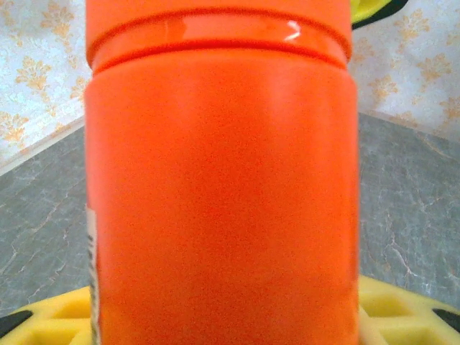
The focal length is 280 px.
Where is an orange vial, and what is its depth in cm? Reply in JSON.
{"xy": [221, 100], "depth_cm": 4.4}
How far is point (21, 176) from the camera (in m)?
0.426
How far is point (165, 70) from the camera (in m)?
0.045
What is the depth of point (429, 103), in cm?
57.8
